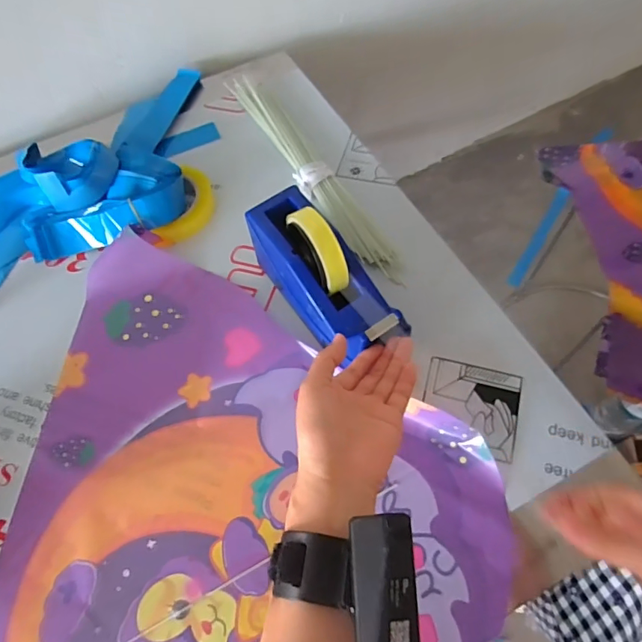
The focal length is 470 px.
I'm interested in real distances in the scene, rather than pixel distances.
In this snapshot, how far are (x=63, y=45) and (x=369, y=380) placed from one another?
64.4 cm

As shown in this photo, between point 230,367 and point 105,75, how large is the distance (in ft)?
1.73

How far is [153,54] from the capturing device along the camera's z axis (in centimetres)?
75.9

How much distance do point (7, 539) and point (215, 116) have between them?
0.59 meters

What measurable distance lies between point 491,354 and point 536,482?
0.13m

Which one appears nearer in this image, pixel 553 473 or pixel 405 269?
pixel 553 473

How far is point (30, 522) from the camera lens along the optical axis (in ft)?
1.49

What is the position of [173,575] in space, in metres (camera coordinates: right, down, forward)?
(-0.133, 0.229, 0.426)

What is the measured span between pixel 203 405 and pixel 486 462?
288mm

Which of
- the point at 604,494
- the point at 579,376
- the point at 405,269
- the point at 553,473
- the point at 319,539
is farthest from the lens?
the point at 579,376

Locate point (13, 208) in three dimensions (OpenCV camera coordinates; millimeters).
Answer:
(-398, -146, 611)

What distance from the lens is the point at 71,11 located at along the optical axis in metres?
0.65

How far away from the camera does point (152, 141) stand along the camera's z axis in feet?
2.16

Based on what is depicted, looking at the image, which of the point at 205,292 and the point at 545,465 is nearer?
the point at 545,465

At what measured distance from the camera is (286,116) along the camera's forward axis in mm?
679

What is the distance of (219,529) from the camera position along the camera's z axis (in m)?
0.44

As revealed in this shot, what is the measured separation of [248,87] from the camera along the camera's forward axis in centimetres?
70.8

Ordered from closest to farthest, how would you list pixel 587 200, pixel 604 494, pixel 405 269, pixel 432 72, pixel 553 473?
1. pixel 604 494
2. pixel 553 473
3. pixel 405 269
4. pixel 587 200
5. pixel 432 72

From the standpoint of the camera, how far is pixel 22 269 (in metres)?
0.59

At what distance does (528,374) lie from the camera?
48.2 centimetres

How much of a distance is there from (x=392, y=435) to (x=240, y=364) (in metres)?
0.22

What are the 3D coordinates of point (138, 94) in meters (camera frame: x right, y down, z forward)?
(-0.297, -0.369, 0.770)
